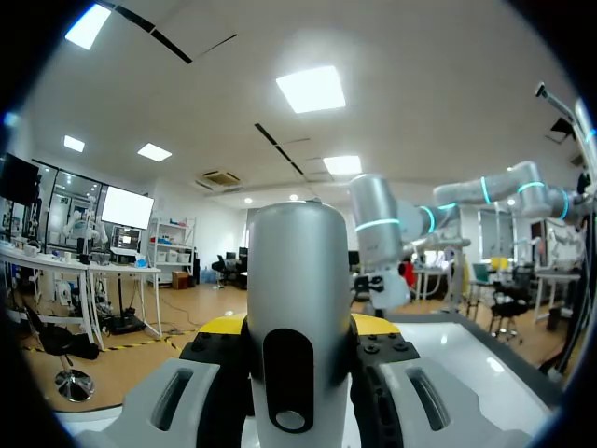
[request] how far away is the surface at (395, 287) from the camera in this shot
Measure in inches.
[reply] 13.5 inches
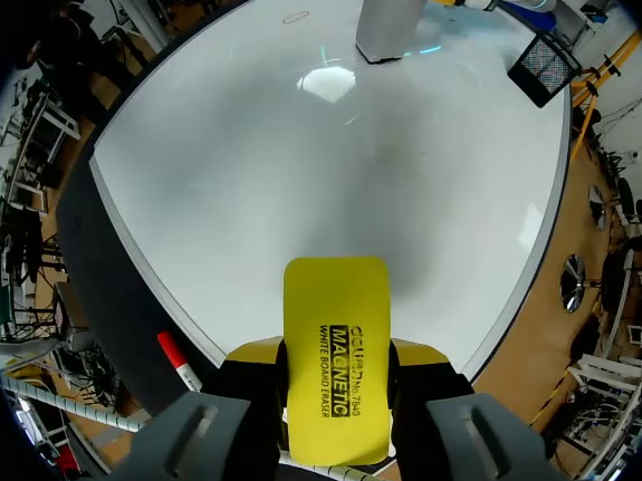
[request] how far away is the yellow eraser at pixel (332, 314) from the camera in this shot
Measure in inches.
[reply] 3.9 inches
